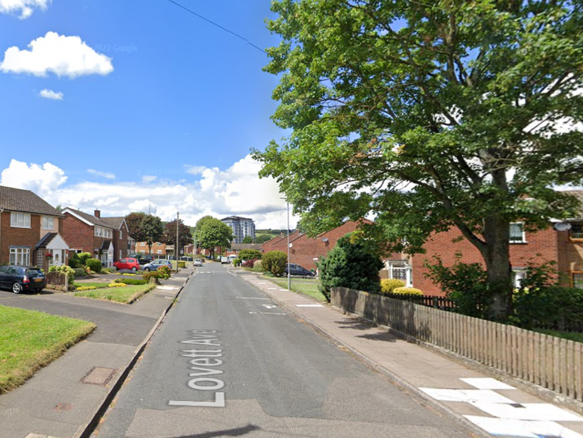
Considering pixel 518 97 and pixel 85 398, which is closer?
pixel 85 398

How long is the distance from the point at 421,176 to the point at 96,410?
10067mm

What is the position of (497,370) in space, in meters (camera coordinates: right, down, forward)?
(4.43, 3.28, 8.03)

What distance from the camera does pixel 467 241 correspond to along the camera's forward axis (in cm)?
2601

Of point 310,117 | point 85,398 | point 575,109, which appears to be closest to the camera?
point 85,398

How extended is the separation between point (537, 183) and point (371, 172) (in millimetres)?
4034

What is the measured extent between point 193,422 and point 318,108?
10.6m

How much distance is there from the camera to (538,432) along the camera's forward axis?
17.4 ft

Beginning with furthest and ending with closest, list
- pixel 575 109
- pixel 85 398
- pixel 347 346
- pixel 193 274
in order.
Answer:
pixel 193 274 → pixel 347 346 → pixel 575 109 → pixel 85 398

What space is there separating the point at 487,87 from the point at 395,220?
3.92 metres

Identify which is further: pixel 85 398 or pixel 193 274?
pixel 193 274

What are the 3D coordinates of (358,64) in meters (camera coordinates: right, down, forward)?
(1.99, -4.65, 11.32)

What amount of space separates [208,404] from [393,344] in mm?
6871

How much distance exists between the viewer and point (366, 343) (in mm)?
11084

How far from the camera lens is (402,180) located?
462 inches

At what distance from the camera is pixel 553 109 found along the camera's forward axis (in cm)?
860

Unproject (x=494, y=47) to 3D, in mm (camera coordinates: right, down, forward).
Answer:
(4699, -3962, 8877)

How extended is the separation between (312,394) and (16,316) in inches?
379

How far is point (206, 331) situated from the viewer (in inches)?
478

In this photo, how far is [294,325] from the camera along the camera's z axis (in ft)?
47.4

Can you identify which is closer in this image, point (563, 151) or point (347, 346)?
point (563, 151)

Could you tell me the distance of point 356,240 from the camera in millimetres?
13309

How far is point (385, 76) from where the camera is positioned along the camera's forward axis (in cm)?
1179
